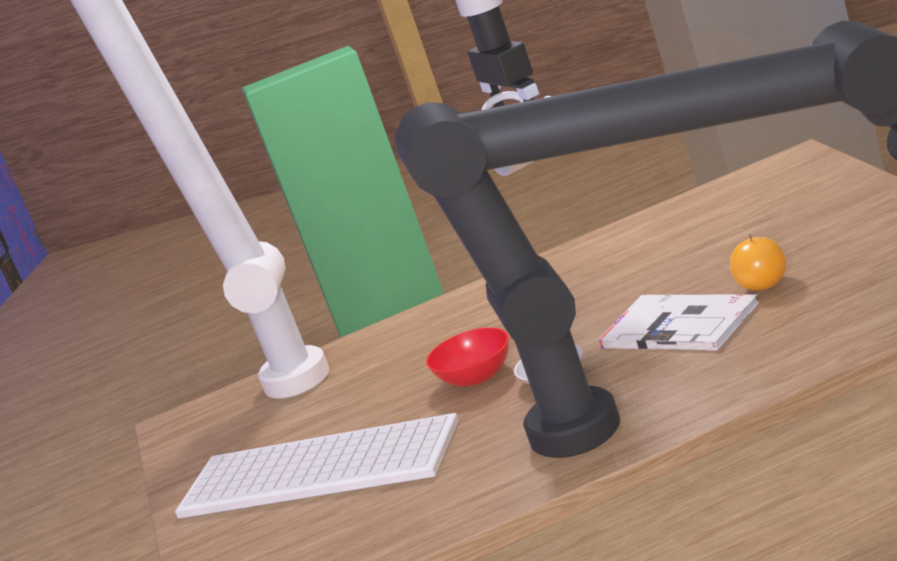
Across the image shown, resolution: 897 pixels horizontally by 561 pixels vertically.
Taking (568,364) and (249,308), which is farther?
(249,308)

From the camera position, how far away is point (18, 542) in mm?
3523

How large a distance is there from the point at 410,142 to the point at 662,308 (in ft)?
1.776

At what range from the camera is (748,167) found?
2.462 m

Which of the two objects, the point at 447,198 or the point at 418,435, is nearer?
the point at 447,198

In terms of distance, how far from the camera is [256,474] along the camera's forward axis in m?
2.012

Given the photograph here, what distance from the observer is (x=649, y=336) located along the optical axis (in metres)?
2.012

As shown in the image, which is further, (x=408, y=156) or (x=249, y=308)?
(x=249, y=308)

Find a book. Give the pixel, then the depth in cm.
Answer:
[679,322], 202.1 cm

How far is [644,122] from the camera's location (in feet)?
5.543

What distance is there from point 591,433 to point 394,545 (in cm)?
26.0

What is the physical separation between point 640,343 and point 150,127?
71.4 centimetres

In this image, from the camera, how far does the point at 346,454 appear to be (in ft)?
6.505

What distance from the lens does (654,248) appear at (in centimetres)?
229.3

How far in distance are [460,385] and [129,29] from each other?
0.639 m

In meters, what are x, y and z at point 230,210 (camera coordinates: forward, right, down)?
(2.157, -0.300, -0.097)

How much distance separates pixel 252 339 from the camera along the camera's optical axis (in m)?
4.178

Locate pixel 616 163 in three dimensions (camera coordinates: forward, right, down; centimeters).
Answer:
(449.2, 48.1, -33.6)

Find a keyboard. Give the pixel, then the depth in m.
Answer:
(320, 466), 1.972 m
